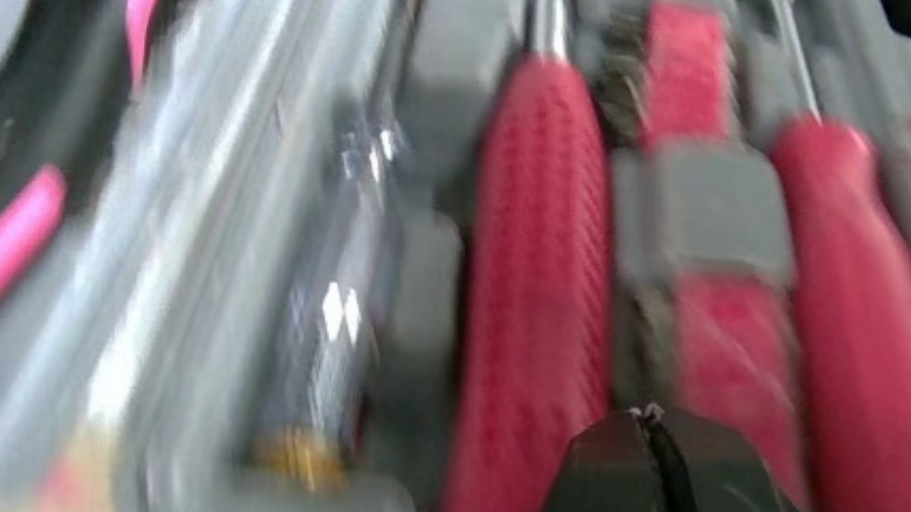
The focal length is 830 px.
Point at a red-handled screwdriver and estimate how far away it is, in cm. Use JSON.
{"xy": [536, 347], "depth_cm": 11.6}
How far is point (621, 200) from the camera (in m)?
0.140
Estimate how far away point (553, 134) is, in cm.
14.2
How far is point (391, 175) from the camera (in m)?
0.140
